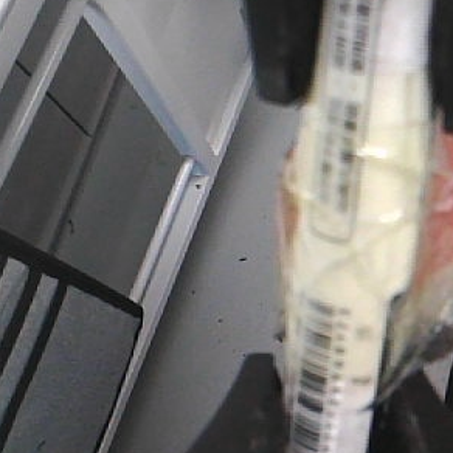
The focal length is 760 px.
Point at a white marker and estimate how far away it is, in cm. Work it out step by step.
Position in the image: (360, 171)
Opposite edges: (295, 209), (419, 229)
Size in pixels = √((419 − 295)² + (229 − 209)²) = 126 px
Real size ≈ 1.5 cm
Depth = focal length × real size / size in pixels = 760 × 1.5 / 126 = 9.0 cm
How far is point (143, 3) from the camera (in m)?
0.494
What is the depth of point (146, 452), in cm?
102.5
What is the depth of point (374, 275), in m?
0.091
